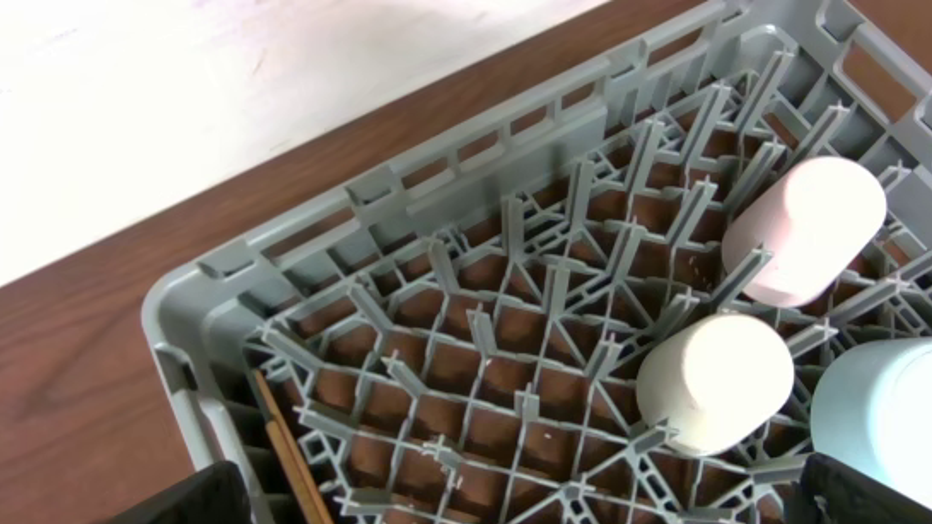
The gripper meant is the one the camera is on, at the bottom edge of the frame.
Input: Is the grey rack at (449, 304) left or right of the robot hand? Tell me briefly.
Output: Left, I think.
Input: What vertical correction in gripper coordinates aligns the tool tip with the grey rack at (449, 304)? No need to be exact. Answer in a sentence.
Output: For the arm to point straight at the grey rack at (449, 304), its up/down shift in gripper coordinates is 9 centimeters down.
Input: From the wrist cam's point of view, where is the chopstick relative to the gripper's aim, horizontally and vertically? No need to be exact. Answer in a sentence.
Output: Adjust 12 centimeters to the left and 19 centimeters down.
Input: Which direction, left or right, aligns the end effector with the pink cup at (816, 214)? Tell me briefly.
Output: The pink cup at (816, 214)? right.
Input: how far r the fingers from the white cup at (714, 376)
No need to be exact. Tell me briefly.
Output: Around 21 centimeters, I'd say.
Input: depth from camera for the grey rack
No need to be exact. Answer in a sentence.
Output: I'd estimate 40 centimeters.
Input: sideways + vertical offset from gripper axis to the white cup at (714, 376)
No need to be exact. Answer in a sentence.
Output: The alignment correction needed for the white cup at (714, 376) in gripper coordinates is 10 centimeters to the right and 8 centimeters down.
